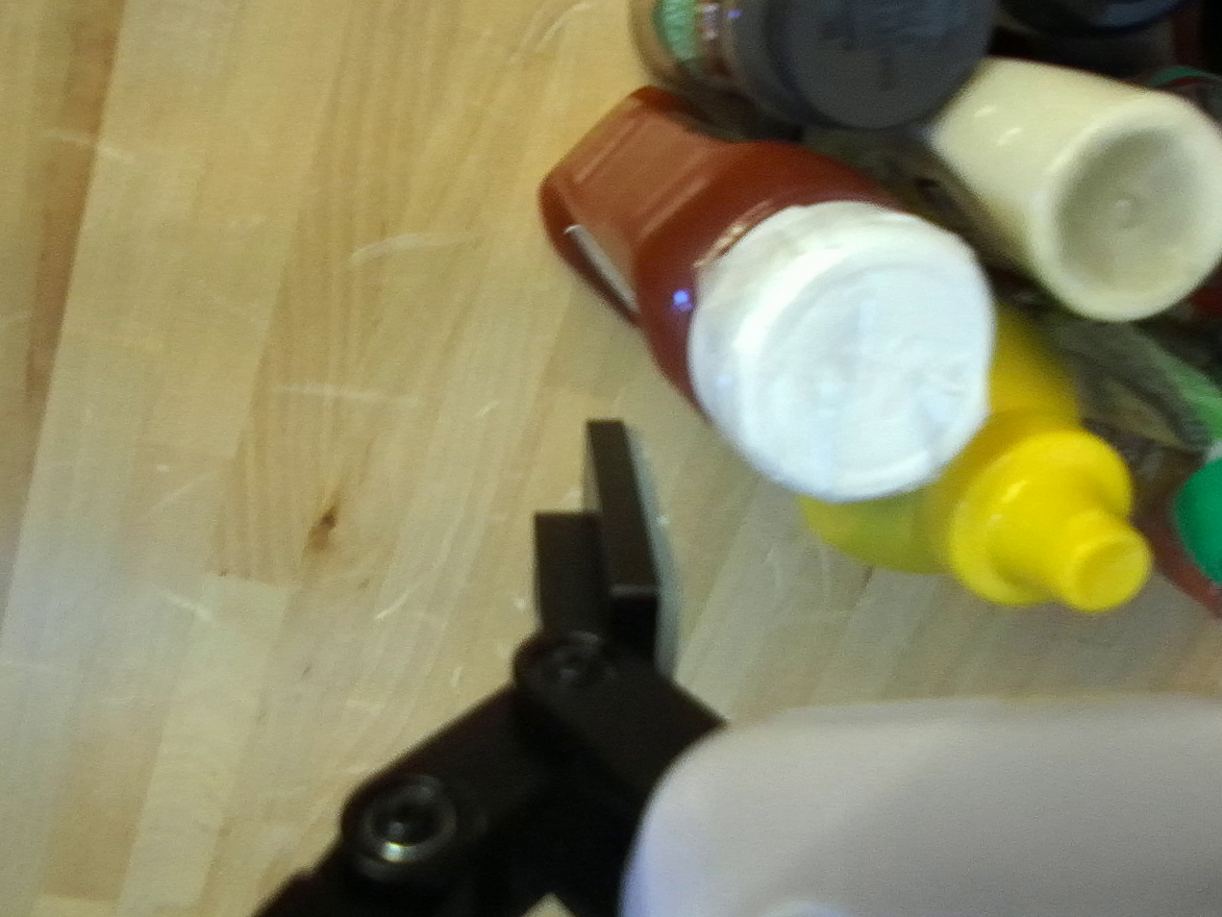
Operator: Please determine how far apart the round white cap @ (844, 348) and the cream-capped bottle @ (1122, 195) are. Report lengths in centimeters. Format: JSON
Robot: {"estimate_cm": 6.5}
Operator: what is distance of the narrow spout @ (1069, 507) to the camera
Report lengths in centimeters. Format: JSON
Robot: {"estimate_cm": 21.4}
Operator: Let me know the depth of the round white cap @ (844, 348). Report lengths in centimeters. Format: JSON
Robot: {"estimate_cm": 18.9}
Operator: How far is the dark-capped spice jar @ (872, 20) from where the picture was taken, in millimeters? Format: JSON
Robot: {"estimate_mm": 204}
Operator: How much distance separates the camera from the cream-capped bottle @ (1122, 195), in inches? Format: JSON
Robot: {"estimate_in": 8.0}
